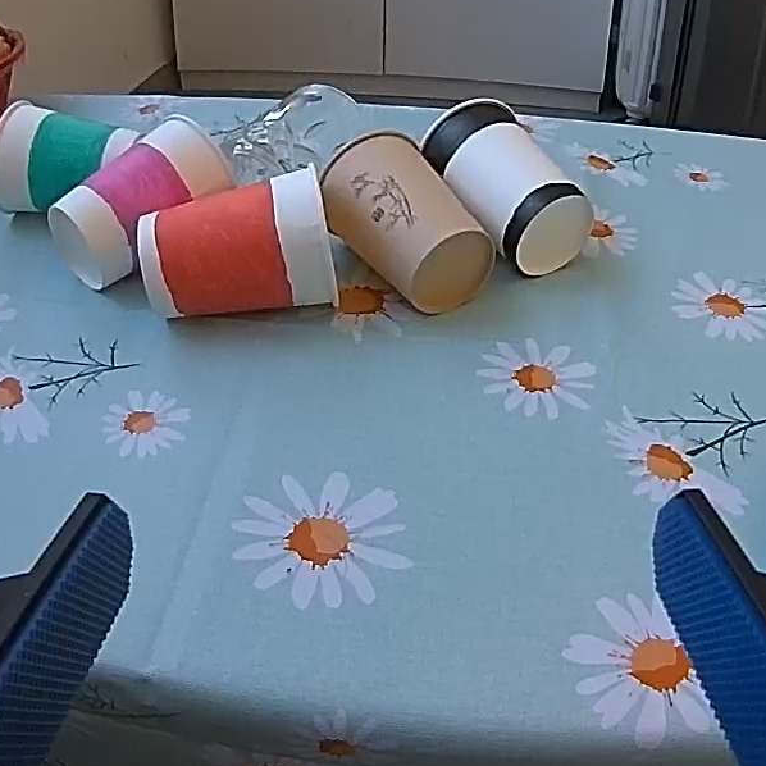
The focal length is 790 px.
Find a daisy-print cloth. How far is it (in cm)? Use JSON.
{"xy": [392, 650], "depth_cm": 24.7}
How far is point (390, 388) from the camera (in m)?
0.36
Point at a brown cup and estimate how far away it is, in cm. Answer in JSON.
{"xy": [392, 210], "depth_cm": 38.9}
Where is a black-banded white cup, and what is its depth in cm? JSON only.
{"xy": [513, 187], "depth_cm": 41.1}
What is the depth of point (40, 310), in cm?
40.2
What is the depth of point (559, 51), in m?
1.68
